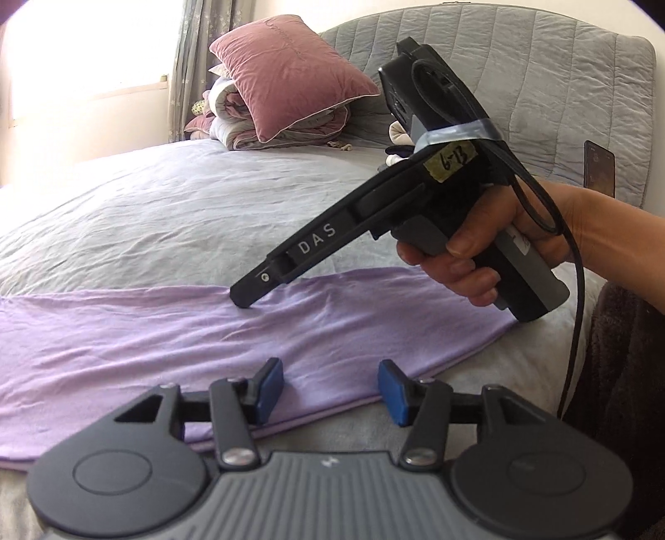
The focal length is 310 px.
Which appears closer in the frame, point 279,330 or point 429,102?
point 429,102

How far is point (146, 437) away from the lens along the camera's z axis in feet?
0.19

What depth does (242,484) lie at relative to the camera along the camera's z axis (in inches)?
1.93

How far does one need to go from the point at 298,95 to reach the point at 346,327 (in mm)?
862

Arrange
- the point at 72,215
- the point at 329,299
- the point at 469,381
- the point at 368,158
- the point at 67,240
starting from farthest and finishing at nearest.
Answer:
1. the point at 368,158
2. the point at 72,215
3. the point at 67,240
4. the point at 329,299
5. the point at 469,381

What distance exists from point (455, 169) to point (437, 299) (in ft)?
0.40

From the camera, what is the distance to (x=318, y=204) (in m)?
0.43

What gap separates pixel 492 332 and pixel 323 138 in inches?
41.90

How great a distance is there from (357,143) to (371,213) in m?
1.08

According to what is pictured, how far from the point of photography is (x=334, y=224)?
146mm

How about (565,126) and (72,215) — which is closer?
(72,215)

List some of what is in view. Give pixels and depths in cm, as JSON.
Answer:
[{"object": "pillow", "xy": [287, 71], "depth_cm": 77.5}, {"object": "headboard", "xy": [540, 71], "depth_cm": 54.3}]

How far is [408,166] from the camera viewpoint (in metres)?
0.13

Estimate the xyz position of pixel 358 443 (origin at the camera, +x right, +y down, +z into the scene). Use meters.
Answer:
(0.013, 0.068, 0.129)

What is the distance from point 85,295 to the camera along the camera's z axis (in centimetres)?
19.0

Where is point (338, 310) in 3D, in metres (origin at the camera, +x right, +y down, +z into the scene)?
(0.005, 0.012, 0.212)

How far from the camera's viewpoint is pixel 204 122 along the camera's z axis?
5.476ft

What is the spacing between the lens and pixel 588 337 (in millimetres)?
225
